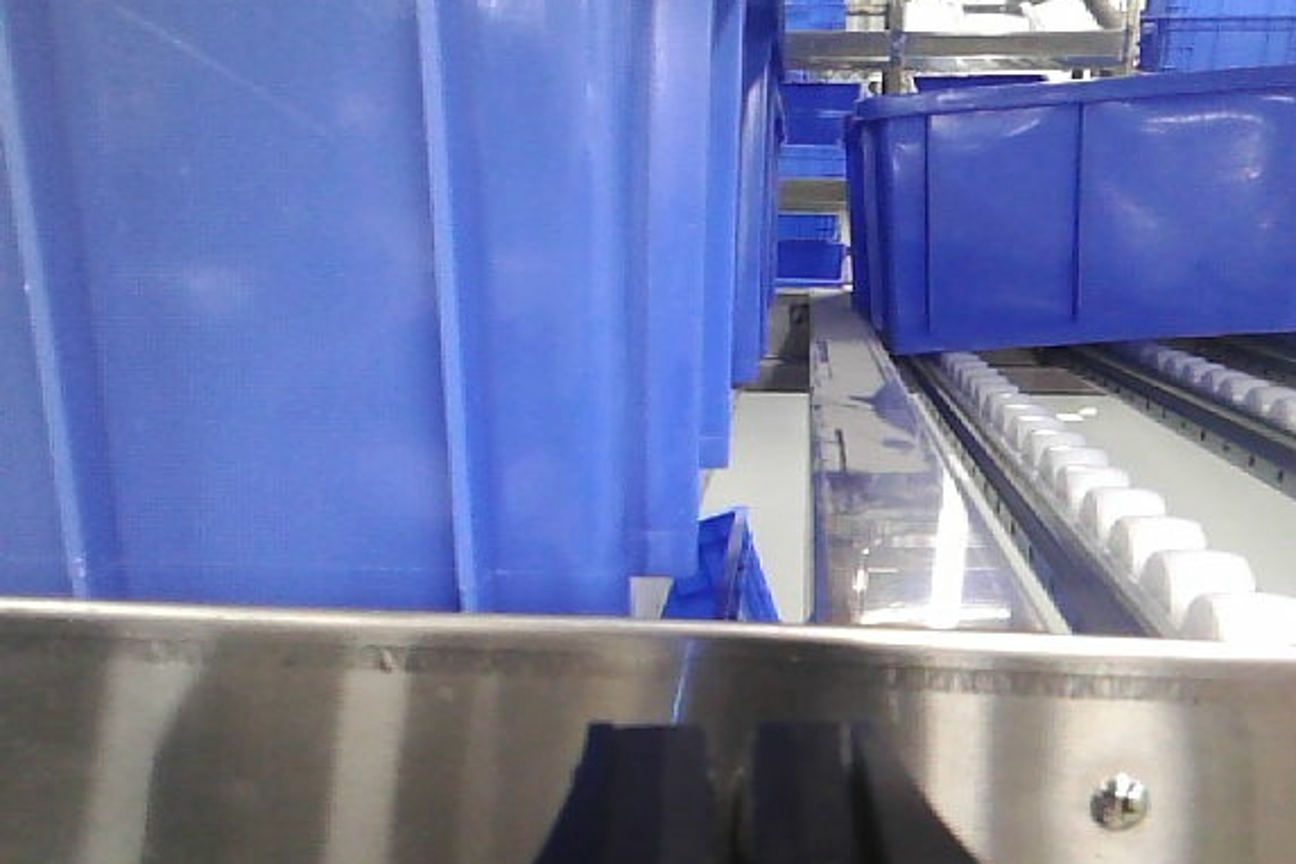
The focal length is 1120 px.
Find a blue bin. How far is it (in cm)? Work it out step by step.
Location: (1274, 202)
Edges: (1145, 77), (1160, 334)
Apparent size = sqrt((1160 - 1145)^2 + (334 - 77)^2) = 257 px
True size ≈ 17.0 cm
Distance from the camera = focal length * true size / apparent size = 1120 * 17.0 / 257 = 74.1 cm
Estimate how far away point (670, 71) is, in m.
0.19
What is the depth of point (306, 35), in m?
0.18
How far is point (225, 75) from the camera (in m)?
0.18
